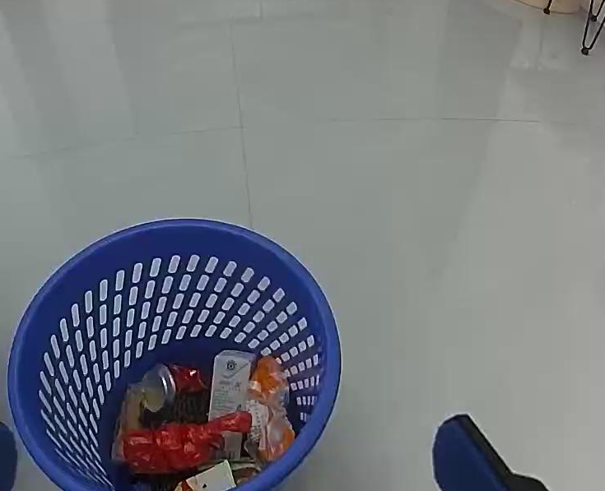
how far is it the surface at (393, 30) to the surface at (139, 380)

110.6 centimeters.

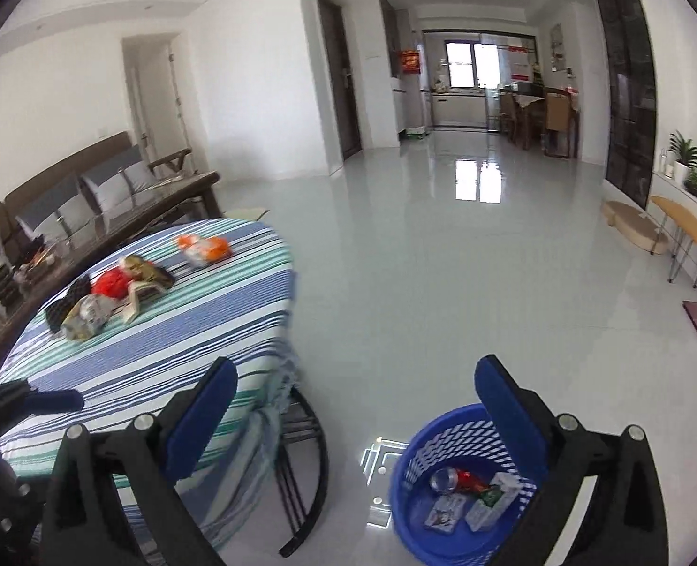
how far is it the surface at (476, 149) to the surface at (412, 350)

325.3 centimeters.

